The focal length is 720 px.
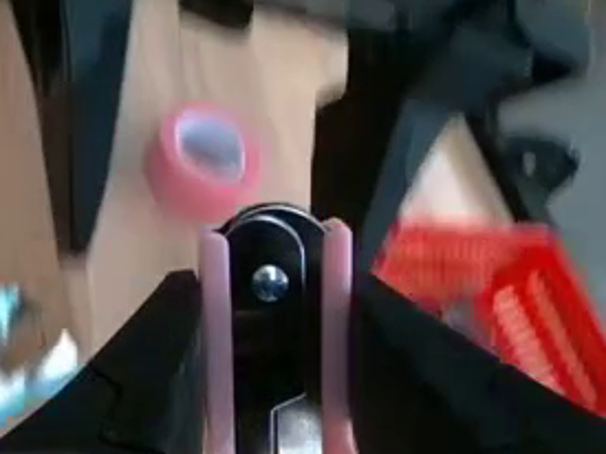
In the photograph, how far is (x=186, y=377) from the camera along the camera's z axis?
7.6 cm

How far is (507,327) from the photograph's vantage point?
44.7cm

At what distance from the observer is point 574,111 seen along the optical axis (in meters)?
2.868

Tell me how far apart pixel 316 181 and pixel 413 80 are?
0.131 ft

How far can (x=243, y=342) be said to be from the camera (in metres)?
0.099

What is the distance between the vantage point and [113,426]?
0.063 meters

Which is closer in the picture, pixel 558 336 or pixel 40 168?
pixel 40 168

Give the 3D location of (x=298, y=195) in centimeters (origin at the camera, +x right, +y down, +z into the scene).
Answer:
(-0.4, -2.0, 43.3)

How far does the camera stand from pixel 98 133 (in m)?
0.144

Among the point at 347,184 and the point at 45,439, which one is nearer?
the point at 45,439

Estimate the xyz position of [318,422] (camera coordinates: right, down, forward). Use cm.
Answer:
(0.2, 2.6, 10.0)

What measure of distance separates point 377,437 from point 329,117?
0.135m

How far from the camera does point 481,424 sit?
6.6 cm

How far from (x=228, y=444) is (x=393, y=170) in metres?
0.101

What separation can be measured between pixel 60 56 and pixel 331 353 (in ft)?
0.284

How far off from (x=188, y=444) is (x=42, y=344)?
238 millimetres

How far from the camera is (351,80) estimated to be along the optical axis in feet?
0.680

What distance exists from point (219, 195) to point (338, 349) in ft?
0.920

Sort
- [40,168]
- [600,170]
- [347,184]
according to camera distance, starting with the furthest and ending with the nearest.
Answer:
[600,170], [40,168], [347,184]

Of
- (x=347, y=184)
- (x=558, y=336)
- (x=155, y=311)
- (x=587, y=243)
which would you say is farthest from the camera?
(x=587, y=243)

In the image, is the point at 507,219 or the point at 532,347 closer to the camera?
the point at 532,347

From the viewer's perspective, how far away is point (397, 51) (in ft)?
0.632

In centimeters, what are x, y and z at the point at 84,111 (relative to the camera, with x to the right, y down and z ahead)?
(-4.5, -2.4, 14.2)
